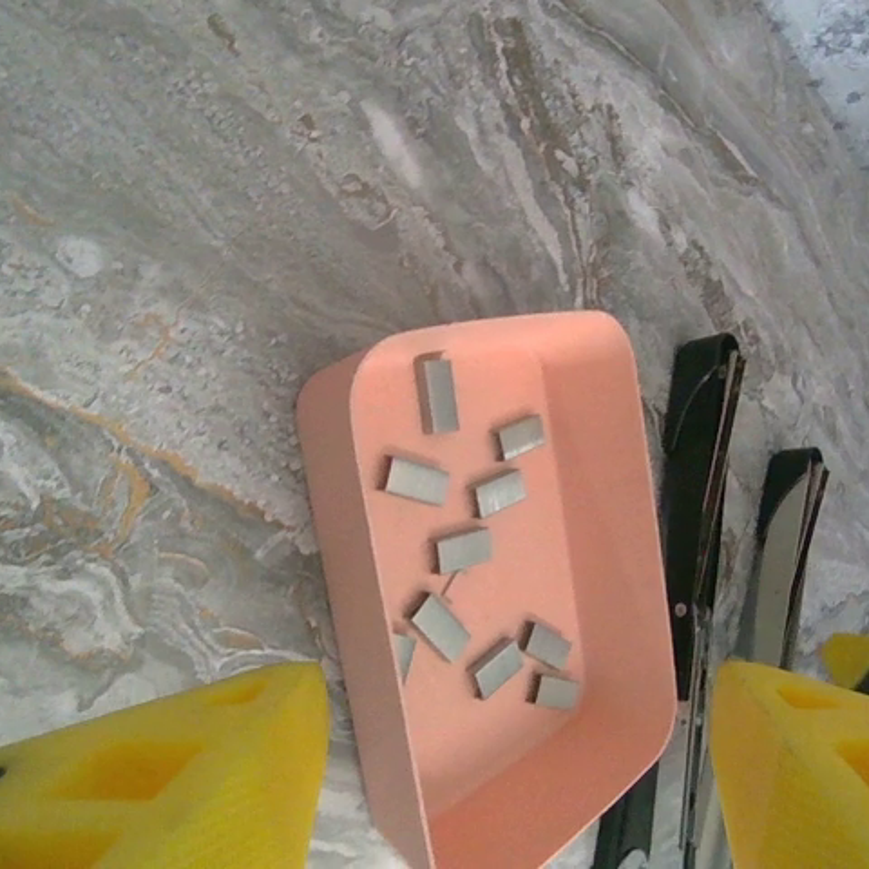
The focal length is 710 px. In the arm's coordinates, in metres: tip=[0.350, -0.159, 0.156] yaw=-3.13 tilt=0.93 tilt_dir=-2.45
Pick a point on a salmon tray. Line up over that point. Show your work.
Salmon tray: at (334, 525)
Spot straight below the gripper: (143, 594)
Gap right in the image ~ 0.046 m
Gap up in the image ~ 0.018 m
Image right, in the arm's axes = (cos(yaw), sin(yaw)) = (cos(-3.13), sin(-3.13)) = (-1.000, -0.012)
Image up, in the arm's axes = (-sin(yaw), cos(yaw)) = (0.012, -1.000)
Move = gap right * image right + gap up * image up = 0.046 * (-1.000, -0.012) + 0.018 * (0.012, -1.000) = (-0.046, -0.019) m
New position = tip + move = (0.350, -0.159) + (-0.046, -0.019) = (0.304, -0.178) m
Distance to move = sqrt((-0.046)**2 + (-0.019)**2) = 0.050 m
Lined up to begin with (within 0.02 m)? 0.050 >= 0.02, so no
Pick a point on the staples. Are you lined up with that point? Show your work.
Staples: at (464, 547)
Spot straight below the gripper: (143, 594)
Gap right in the image ~ 0.109 m
Gap up in the image ~ 0.008 m
Image right, in the arm's axes = (cos(yaw), sin(yaw)) = (cos(-3.13), sin(-3.13)) = (-1.000, -0.012)
Image up, in the arm's axes = (-sin(yaw), cos(yaw)) = (0.012, -1.000)
Move = gap right * image right + gap up * image up = 0.109 * (-1.000, -0.012) + 0.008 * (0.012, -1.000) = (-0.109, -0.009) m
New position = tip + move = (0.350, -0.159) + (-0.109, -0.009) = (0.241, -0.168) m
Distance to move = sqrt((-0.109)**2 + (-0.009)**2) = 0.109 m
Lined up (within 0.02 m)? 0.109 >= 0.02, so no
